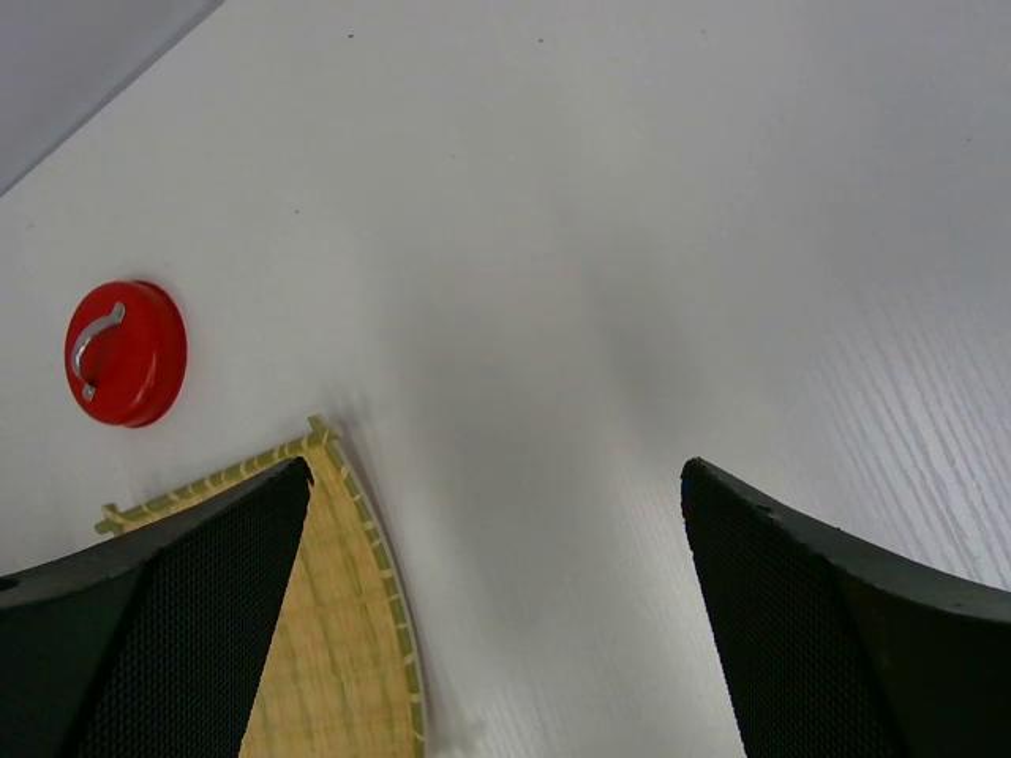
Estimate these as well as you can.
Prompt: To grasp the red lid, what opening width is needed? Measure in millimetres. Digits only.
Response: 81

